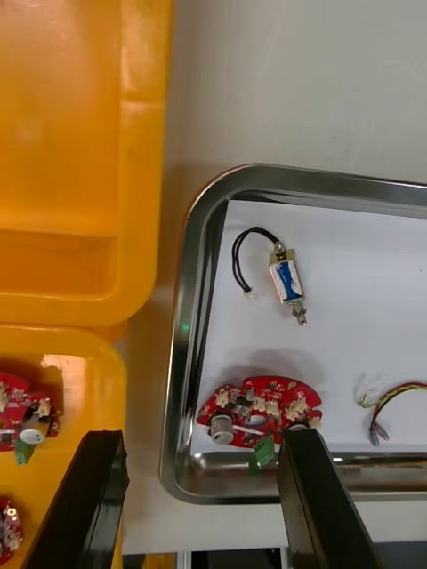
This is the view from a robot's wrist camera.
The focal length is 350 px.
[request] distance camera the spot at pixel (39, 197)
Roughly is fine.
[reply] Close to 8 inches.
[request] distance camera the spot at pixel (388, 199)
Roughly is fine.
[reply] Close to 7 inches.
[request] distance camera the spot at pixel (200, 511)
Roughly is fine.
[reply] Close to 13 inches.
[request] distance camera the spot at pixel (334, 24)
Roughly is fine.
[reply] Close to 7 inches.
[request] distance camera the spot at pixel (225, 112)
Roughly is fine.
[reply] Close to 7 inches.
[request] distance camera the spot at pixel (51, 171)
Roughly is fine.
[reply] Close to 7 inches.
